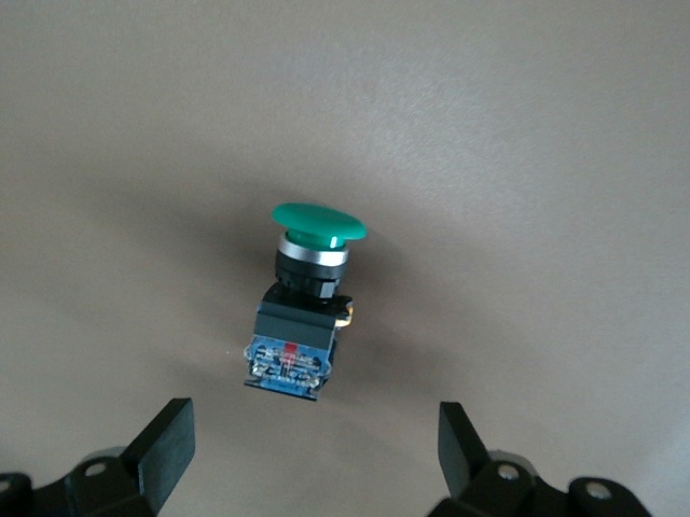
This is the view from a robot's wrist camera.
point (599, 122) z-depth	0.173 metres
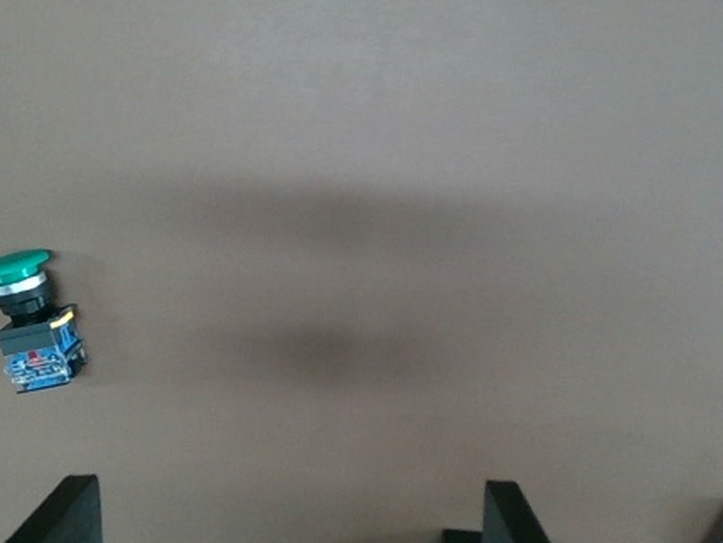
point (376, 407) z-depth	0.405 metres
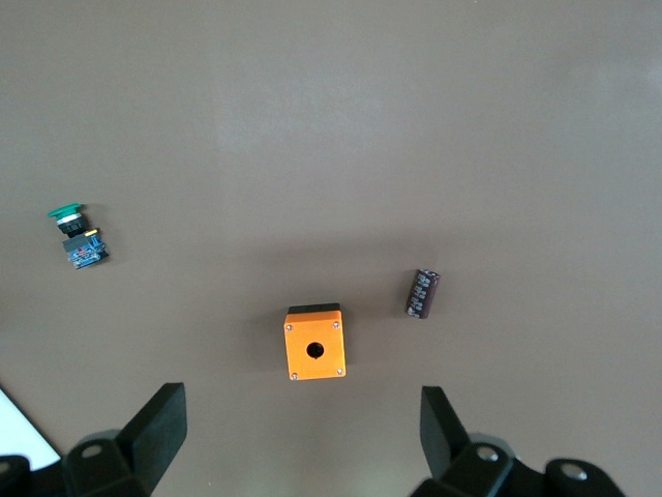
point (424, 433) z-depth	0.138 metres
